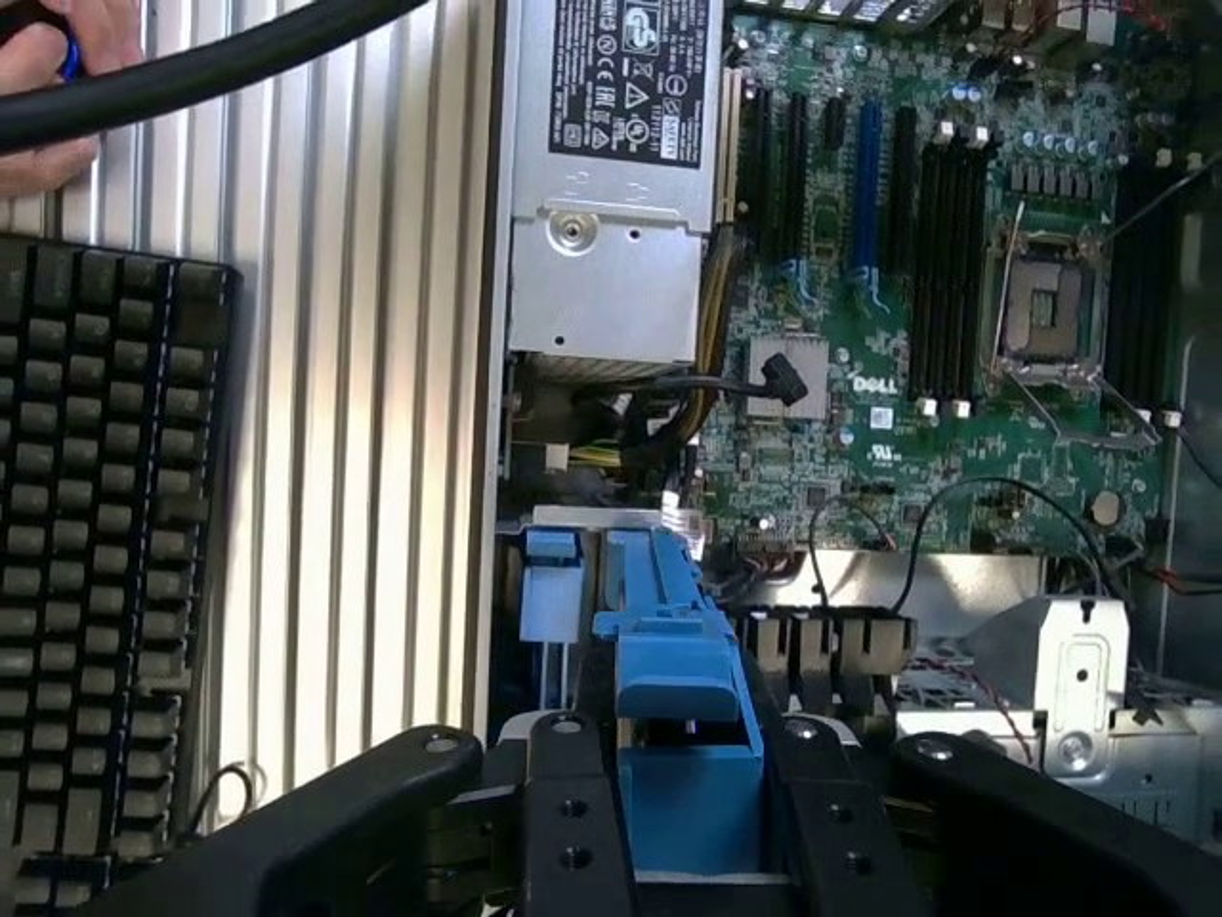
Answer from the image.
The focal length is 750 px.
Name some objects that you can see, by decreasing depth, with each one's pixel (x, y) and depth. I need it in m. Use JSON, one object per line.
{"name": "green motherboard", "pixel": [1058, 138], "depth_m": 0.430}
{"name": "black keyboard", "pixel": [113, 363], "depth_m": 0.347}
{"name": "black cable connector", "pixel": [783, 383], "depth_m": 0.341}
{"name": "blue plastic bracket", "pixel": [552, 589], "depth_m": 0.261}
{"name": "silver power supply", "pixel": [613, 169], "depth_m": 0.246}

